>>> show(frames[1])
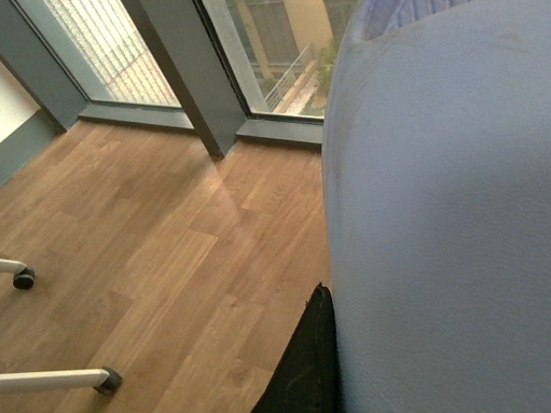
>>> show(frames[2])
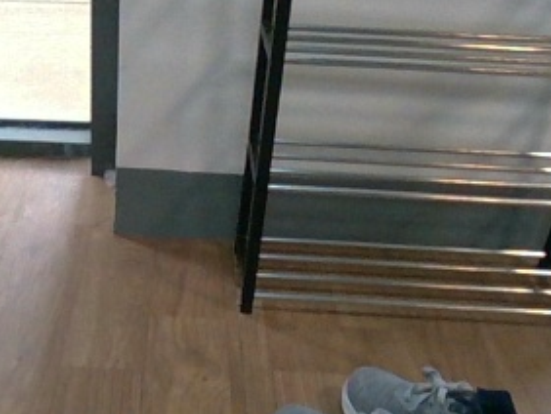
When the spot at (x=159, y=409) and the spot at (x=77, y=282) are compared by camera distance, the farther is the spot at (x=77, y=282).
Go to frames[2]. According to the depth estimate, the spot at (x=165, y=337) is 1007 mm from the camera.
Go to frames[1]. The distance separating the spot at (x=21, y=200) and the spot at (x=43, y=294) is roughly 514 mm.
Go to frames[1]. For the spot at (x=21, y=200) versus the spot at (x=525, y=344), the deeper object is the spot at (x=21, y=200).
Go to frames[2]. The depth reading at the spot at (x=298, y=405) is 892 mm.
